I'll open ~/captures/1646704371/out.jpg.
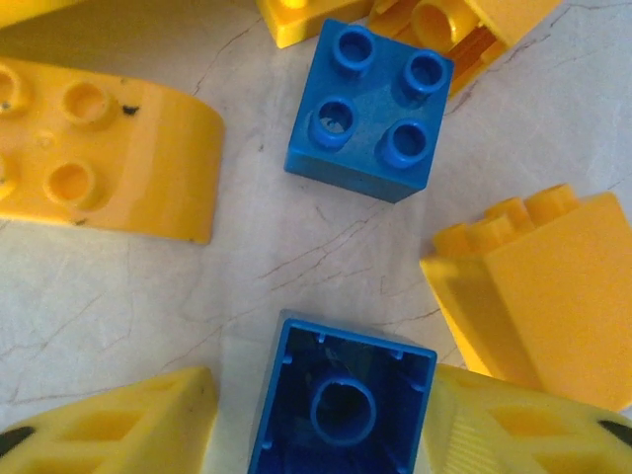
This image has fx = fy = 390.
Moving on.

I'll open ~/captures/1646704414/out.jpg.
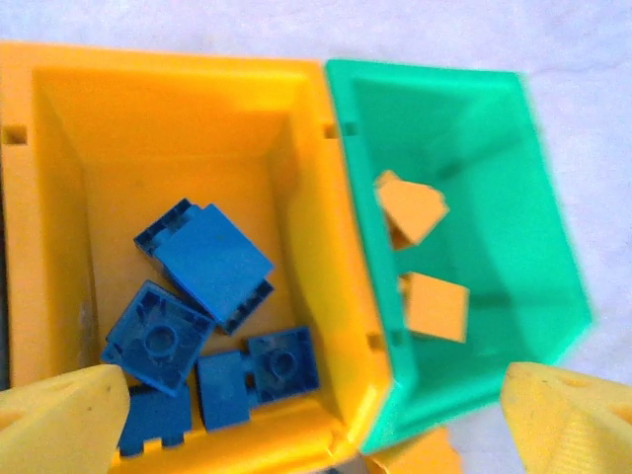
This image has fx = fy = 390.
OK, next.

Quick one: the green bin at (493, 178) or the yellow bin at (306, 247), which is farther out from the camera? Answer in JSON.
{"value": "green bin"}
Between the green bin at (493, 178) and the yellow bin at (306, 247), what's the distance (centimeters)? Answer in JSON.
{"value_cm": 12.5}
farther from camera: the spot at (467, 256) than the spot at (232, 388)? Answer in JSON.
{"value": true}
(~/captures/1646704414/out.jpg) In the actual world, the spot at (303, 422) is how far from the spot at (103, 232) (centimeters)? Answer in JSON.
{"value_cm": 13.4}
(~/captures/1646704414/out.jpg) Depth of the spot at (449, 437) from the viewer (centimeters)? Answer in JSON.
{"value_cm": 23.9}
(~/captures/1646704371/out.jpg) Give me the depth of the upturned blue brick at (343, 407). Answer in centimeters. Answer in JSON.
{"value_cm": 8.6}
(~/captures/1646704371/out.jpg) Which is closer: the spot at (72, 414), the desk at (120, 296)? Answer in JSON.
{"value": "spot at (72, 414)"}
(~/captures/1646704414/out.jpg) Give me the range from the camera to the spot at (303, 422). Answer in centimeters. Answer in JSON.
{"value_cm": 17.6}
